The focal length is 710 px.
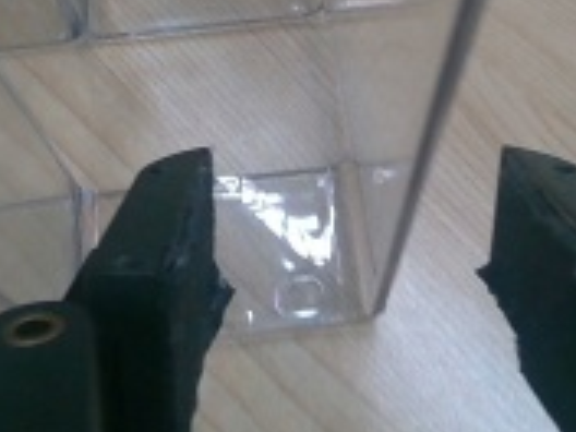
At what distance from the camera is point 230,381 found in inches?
7.37

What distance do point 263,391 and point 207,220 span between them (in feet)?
0.328

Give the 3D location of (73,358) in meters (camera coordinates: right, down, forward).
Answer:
(-0.019, 0.013, 0.064)

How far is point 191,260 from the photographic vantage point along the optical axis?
0.083m

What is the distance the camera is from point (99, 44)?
229mm

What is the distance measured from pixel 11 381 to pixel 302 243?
0.142 meters

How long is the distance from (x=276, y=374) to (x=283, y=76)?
0.091 meters

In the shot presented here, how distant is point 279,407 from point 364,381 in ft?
0.074

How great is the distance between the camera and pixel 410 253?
0.651 ft

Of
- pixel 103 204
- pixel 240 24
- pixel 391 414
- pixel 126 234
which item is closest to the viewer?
pixel 126 234

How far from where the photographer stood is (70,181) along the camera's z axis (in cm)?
21.1

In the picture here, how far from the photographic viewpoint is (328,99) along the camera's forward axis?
218mm

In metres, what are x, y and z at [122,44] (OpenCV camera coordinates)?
(-0.054, -0.056, 0.229)

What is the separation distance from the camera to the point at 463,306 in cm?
19.2

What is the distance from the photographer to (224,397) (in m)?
0.186

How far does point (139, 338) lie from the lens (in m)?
0.074

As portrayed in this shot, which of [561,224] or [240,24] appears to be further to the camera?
[240,24]

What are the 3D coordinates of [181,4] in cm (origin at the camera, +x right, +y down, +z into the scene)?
(-3.6, -7.1, 23.4)

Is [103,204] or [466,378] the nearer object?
[466,378]

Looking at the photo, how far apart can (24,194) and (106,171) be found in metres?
0.025

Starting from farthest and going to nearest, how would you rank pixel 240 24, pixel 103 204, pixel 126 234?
pixel 240 24 → pixel 103 204 → pixel 126 234

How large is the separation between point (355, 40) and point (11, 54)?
0.366 ft
